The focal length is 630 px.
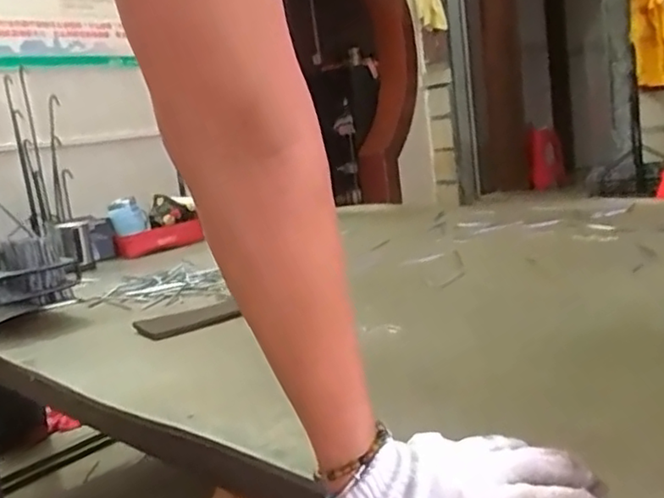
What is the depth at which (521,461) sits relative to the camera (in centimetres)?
42.0

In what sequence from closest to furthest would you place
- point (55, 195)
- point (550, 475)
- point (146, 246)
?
point (550, 475) → point (146, 246) → point (55, 195)

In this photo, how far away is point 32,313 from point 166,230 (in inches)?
27.90

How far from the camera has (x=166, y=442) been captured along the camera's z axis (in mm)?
628

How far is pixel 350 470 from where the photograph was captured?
1.301 ft

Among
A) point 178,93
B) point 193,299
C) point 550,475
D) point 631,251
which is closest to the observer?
point 178,93

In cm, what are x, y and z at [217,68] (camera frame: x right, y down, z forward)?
(-5.3, -8.3, 29.1)

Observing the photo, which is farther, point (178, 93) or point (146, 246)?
point (146, 246)

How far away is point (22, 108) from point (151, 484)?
5.729 ft

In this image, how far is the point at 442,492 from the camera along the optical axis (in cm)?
39.1

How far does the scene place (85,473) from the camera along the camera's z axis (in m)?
1.724

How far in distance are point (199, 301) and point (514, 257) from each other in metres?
0.578

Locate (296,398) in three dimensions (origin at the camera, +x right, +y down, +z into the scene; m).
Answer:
(-0.022, 0.094, 0.398)

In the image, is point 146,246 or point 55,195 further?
point 55,195

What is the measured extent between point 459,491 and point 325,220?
18.8 cm

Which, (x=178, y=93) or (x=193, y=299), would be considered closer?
(x=178, y=93)

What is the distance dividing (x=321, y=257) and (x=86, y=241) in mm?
1425

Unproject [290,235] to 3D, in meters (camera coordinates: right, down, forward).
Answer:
(-0.022, -0.007, 0.345)

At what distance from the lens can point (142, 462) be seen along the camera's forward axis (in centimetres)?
157.2

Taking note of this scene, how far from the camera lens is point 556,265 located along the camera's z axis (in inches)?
42.02

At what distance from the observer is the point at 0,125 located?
2.594 metres

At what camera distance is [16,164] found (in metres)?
2.639

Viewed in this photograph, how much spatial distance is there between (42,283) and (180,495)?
70.2 cm
